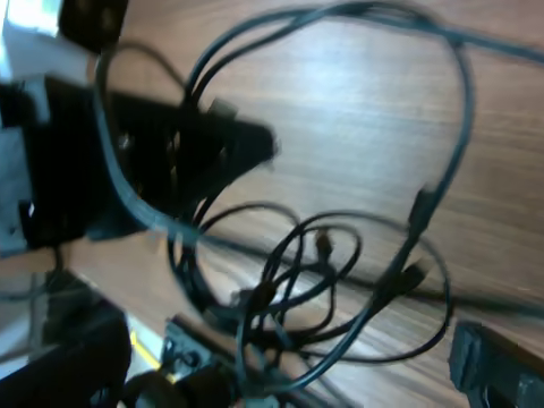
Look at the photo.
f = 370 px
> Next: the surface at (330, 102) or the surface at (535, 383), which is closer to the camera?
The surface at (535, 383)
> the depth at the surface at (334, 294)? Report lengths in cm. Round it.
41 cm
> So how far away from us is the surface at (321, 346) in this picture? Report lengths in cm. Round it.
43 cm
> Distance from camera to the surface at (257, 104): does it exceed 100 cm? (Y/N)
N
> Report the depth value at the surface at (51, 323). Report lengths in cm. Round it.
225 cm
